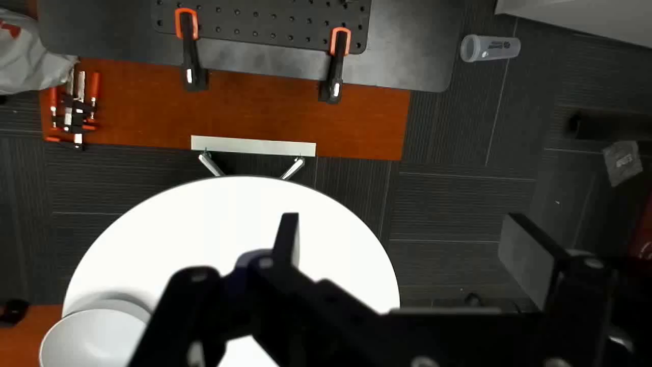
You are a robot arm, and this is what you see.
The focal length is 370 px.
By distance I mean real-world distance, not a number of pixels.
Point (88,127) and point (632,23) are one hundred seventy-two centimetres apart.
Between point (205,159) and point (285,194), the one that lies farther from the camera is point (205,159).
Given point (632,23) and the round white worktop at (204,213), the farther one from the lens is point (632,23).
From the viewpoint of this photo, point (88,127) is one hundred fourteen centimetres away.
